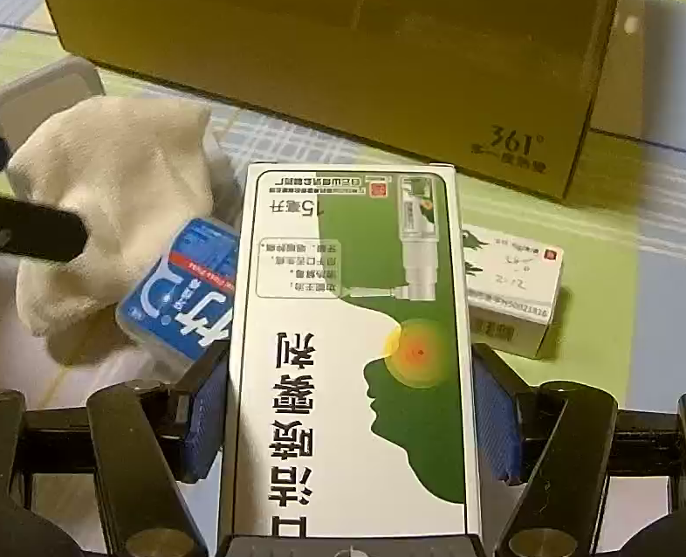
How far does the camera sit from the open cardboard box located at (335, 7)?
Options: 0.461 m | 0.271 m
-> 0.271 m
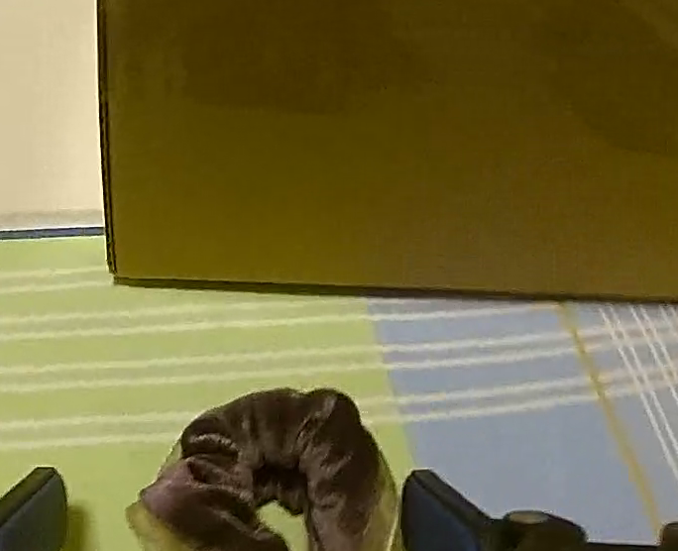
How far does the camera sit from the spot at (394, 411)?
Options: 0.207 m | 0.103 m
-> 0.207 m
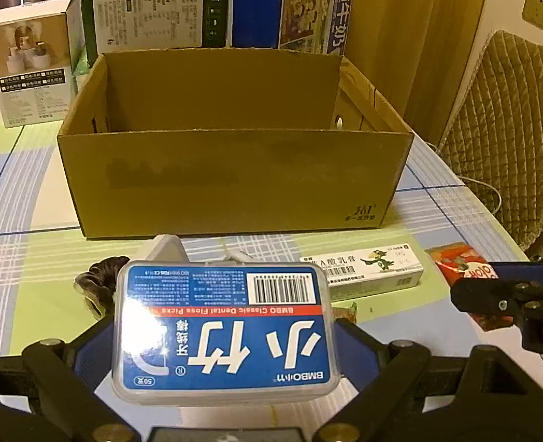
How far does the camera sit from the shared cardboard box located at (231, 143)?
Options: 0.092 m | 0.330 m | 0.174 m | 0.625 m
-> 0.330 m
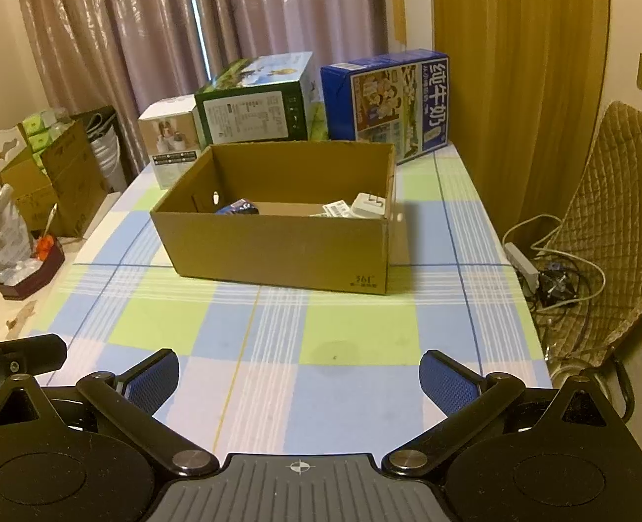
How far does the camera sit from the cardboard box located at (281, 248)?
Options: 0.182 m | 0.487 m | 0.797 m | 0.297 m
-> 0.487 m
